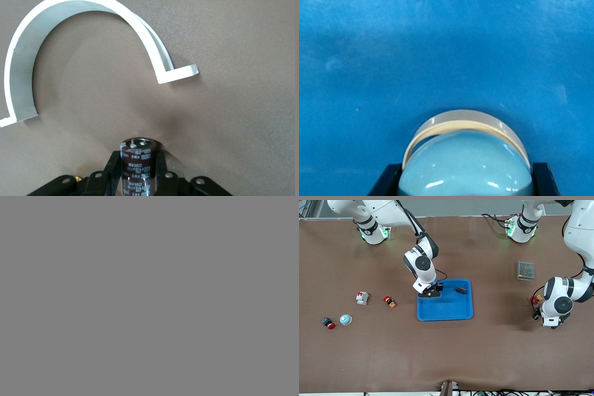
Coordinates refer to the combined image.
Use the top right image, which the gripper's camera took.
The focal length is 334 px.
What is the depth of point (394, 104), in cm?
16.7
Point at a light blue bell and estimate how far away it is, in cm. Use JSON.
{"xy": [467, 192], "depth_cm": 11.8}
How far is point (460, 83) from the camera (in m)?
0.164
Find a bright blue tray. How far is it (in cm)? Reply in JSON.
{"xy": [470, 3], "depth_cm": 15.8}
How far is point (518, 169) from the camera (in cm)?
12.8
